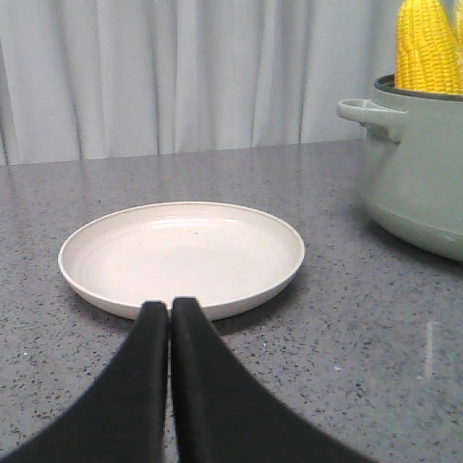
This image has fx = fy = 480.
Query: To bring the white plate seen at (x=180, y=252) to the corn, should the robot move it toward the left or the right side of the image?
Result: right
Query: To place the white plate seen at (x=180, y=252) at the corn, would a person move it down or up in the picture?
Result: up
